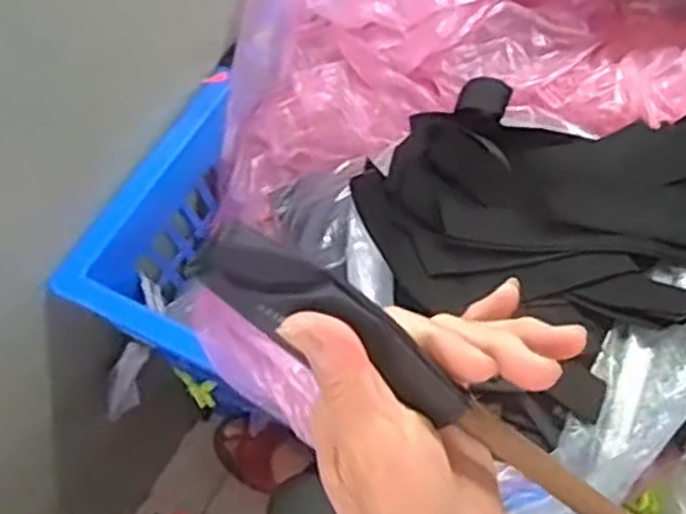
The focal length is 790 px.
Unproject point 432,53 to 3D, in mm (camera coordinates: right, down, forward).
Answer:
(102, -221, 859)

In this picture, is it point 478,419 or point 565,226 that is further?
point 565,226

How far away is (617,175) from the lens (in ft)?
2.392

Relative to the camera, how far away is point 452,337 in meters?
0.287

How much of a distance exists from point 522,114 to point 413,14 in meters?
0.195

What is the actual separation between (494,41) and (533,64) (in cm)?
5.1

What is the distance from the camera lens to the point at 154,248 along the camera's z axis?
2.866 ft

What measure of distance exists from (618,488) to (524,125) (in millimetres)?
359

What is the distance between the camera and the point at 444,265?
71.3 cm

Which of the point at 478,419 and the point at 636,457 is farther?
the point at 636,457

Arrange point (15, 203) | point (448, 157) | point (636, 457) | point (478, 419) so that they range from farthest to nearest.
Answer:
1. point (15, 203)
2. point (448, 157)
3. point (636, 457)
4. point (478, 419)

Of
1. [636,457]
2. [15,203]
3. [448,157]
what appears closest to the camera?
[636,457]

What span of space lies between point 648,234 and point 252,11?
457 millimetres

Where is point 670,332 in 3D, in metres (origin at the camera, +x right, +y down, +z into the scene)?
(0.296, 0.068, 0.664)

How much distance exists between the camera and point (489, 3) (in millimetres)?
855

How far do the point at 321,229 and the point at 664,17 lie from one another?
0.482 meters

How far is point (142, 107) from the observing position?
1144mm

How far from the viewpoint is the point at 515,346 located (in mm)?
283

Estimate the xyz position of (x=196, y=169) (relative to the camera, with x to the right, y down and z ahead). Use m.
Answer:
(-0.140, -0.090, 0.875)

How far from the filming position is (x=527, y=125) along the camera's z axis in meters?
0.761

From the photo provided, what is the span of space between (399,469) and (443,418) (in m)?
0.025

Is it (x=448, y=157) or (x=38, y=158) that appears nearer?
(x=448, y=157)

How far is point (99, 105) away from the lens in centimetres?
110.7
